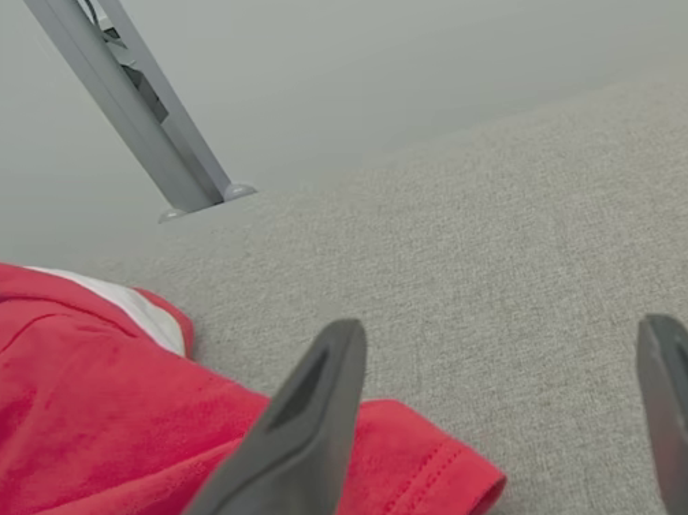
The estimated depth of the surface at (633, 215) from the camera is 0.27 meters.
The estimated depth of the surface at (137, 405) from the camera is 0.23 meters.
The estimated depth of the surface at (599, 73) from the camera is 0.63 meters.
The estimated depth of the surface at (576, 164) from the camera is 0.32 meters.
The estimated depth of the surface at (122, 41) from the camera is 0.68 meters.
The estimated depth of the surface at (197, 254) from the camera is 0.40 meters.
